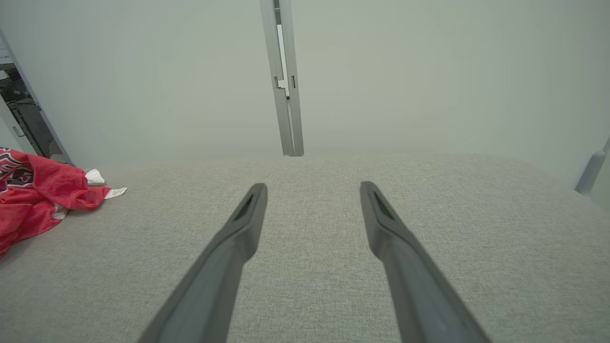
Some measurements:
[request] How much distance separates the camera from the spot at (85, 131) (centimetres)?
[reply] 92.2
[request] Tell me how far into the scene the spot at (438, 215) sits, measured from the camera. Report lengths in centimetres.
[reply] 30.5
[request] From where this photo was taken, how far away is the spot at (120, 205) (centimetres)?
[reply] 38.5
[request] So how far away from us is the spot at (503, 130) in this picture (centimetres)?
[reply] 70.8
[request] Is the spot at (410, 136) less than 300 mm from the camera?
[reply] no
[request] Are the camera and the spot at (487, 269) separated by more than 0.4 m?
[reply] no
